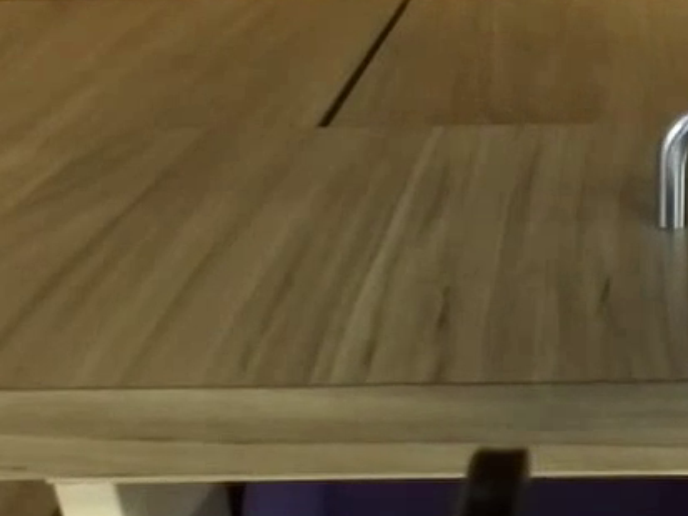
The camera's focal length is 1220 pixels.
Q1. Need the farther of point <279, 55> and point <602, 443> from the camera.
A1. point <279, 55>

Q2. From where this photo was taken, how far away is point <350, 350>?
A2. 0.255 m

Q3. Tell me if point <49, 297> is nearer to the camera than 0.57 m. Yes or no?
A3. yes

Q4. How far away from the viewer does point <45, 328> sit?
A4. 0.282 m

